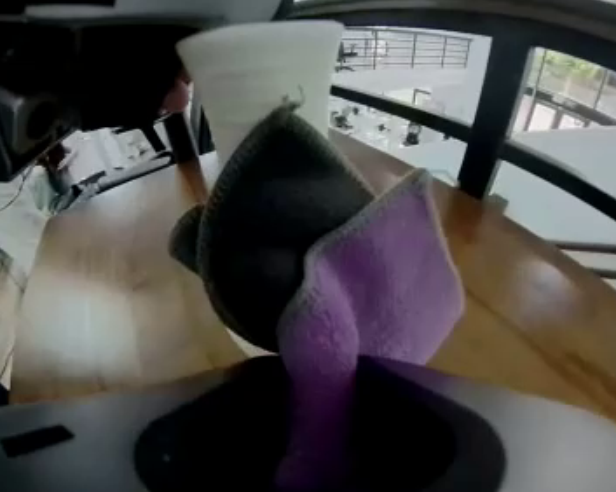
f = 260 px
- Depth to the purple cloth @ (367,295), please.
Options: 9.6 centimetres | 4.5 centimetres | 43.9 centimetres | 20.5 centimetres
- 9.6 centimetres
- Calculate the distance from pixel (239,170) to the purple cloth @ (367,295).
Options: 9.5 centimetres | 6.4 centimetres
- 6.4 centimetres
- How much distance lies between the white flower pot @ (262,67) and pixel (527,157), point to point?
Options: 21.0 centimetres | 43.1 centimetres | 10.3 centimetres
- 43.1 centimetres
